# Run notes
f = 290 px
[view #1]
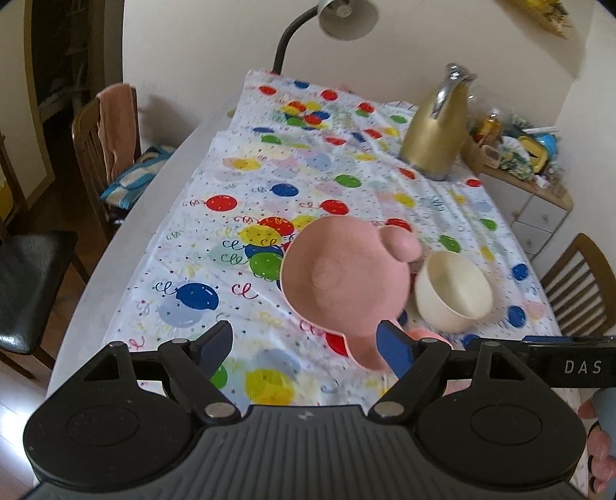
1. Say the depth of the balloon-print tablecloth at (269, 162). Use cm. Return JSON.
{"estimate_cm": 54.2}
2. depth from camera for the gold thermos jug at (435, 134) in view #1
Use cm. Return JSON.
{"estimate_cm": 56.9}
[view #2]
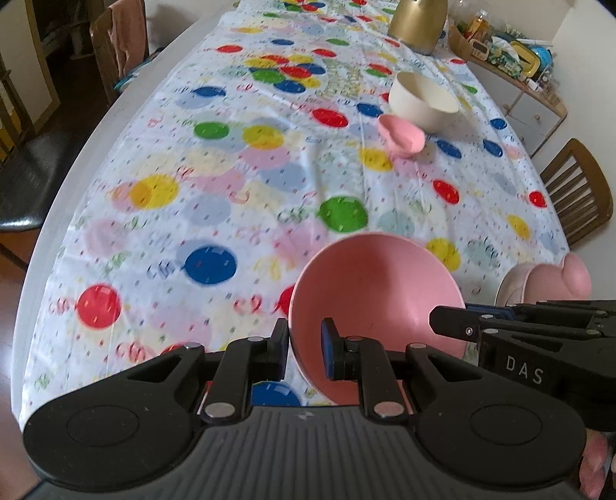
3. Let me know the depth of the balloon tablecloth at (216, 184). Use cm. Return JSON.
{"estimate_cm": 28.2}
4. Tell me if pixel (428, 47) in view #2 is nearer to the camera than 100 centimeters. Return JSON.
{"estimate": true}
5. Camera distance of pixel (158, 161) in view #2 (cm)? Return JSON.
{"estimate_cm": 28.4}
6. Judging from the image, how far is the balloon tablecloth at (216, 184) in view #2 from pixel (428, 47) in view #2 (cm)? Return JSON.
{"estimate_cm": 72.0}
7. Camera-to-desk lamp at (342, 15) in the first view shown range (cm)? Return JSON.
{"estimate_cm": 49.3}
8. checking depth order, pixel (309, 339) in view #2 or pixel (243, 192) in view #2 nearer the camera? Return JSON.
{"estimate": "pixel (309, 339) in view #2"}
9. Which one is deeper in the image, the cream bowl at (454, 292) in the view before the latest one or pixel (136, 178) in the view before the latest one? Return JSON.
{"estimate": "pixel (136, 178) in the view before the latest one"}
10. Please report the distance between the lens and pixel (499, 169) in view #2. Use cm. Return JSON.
{"estimate_cm": 40.0}
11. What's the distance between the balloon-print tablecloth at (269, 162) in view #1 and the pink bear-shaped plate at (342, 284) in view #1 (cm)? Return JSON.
{"estimate_cm": 30.4}
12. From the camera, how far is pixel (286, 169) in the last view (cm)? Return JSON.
{"estimate_cm": 30.6}
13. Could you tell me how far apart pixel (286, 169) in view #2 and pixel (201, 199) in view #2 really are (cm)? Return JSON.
{"estimate_cm": 9.8}
